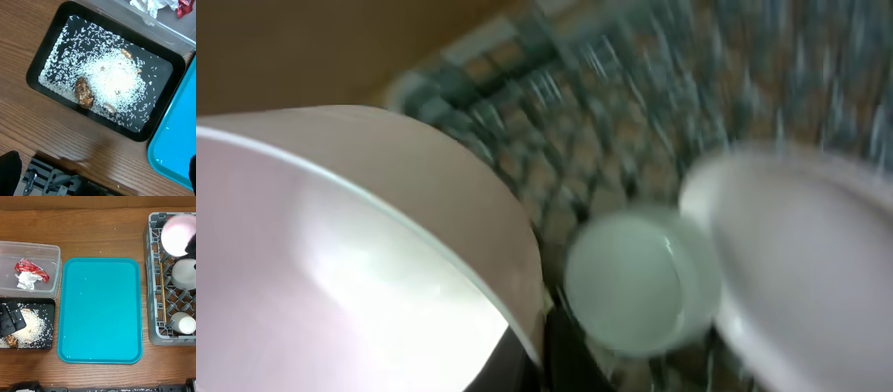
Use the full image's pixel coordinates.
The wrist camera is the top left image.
(1) am I lined up on the rice scraps at [113, 82] to within 1.1 inches
Answer yes or no.
Solution: No
(2) Would you say the black tray at [35, 77] is left or right of the gripper?
Solution: Left
(3) Report the distance the rice scraps at [113, 82] lies ahead of the fingertips along the gripper's heading.
Solution: 11.1 inches
(4) Would a 5 inches advance of the TCP along its approach vector fall short of the black tray at [35, 77]? Answer yes or no.
Solution: Yes
